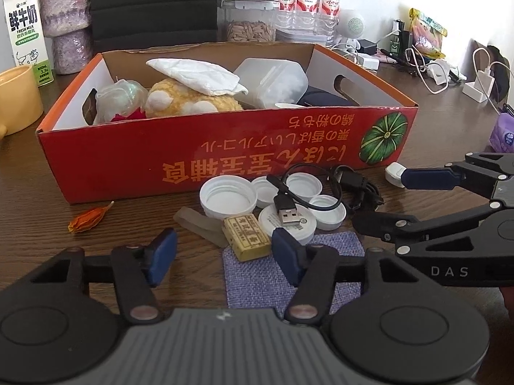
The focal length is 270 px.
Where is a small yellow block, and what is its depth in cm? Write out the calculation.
Position in the image: (247, 237)
Opposite edges: (230, 245), (261, 229)
Apparent span = sqrt((261 - 230)^2 + (245 - 229)^2) = 35 px
Real span: about 2.2 cm
Depth = focal length * real span / apparent span = 270 * 2.2 / 35 = 17.0 cm
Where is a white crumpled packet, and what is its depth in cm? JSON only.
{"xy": [197, 73], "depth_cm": 25.7}
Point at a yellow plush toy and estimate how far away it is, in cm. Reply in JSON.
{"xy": [187, 100], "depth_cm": 23.9}
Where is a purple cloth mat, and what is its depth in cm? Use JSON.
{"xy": [262, 280], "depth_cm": 15.2}
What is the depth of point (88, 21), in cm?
44.5
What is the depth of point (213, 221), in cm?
17.9
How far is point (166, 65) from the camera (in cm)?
26.1
